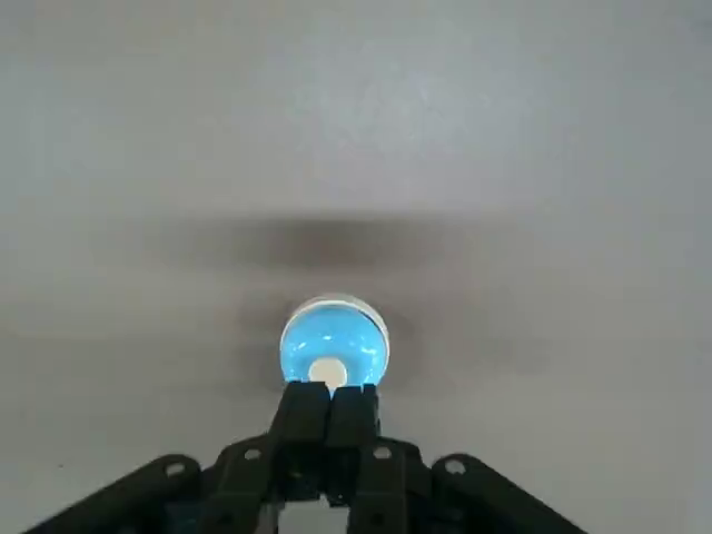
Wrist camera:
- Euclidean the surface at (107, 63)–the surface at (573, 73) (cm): 24.5
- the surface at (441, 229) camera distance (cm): 24.0
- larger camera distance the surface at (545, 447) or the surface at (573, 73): surface at (545, 447)
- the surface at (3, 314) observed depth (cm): 26.0
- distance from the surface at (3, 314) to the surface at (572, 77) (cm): 35.3
